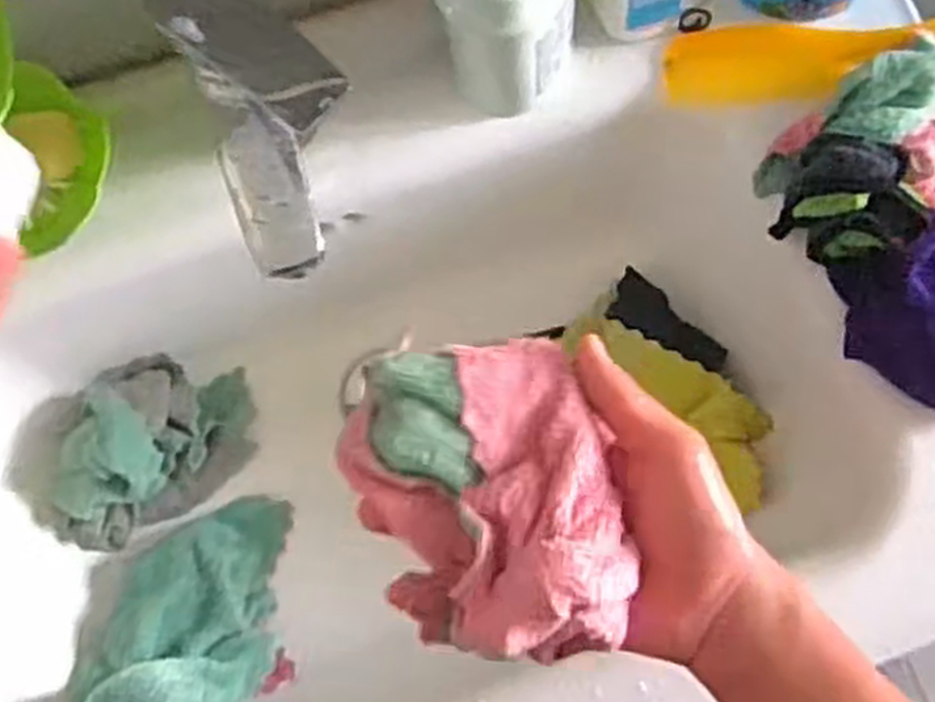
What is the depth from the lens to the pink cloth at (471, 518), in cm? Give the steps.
Opposite edges: (492, 343), (492, 660)
Real size parallel to the image plane ≈ 12.5 cm
Size in pixels = 660 - 343 = 317 px
Focal length ≈ 1030 px
Depth = focal length × real size / size in pixels = 1030 × 12.5 / 317 = 40.6 cm
